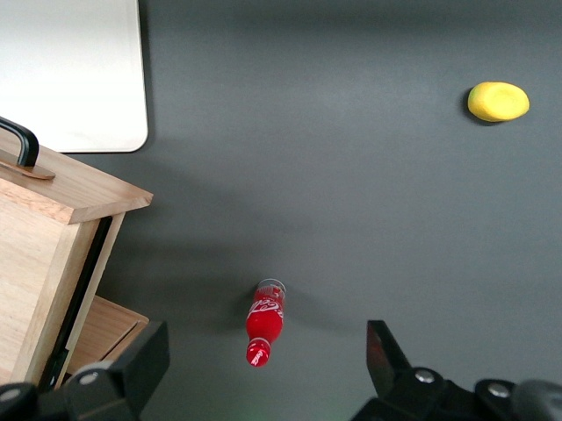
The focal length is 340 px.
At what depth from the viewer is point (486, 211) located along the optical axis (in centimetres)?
55.4

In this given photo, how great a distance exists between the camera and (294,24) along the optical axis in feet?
1.691

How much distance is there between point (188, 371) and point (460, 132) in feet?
2.060

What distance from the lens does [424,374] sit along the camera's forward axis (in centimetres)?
9.4

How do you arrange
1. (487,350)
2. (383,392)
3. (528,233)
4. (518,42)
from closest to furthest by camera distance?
1. (383,392)
2. (518,42)
3. (528,233)
4. (487,350)

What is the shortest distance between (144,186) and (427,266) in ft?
1.626

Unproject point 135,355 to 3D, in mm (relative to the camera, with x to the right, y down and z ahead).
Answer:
(-50, 48, 112)

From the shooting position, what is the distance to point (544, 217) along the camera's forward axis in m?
0.553

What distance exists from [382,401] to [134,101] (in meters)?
0.577

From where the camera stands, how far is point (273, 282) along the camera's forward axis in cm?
57.5

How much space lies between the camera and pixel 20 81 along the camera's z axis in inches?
21.25

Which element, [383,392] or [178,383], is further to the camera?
[178,383]

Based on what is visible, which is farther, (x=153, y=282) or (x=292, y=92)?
(x=153, y=282)

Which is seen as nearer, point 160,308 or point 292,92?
point 292,92

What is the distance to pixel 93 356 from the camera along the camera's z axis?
0.470 meters

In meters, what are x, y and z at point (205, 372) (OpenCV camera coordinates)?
(-0.146, 0.298, 0.620)

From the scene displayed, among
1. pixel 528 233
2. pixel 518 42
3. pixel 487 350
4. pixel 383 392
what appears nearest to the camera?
pixel 383 392

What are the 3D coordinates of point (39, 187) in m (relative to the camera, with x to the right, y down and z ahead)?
(-0.202, -0.019, 0.275)

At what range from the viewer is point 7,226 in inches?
14.57

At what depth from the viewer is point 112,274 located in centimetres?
59.4

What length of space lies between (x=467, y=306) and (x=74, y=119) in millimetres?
734

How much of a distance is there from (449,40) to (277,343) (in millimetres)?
571

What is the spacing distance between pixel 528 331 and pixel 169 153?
690 millimetres
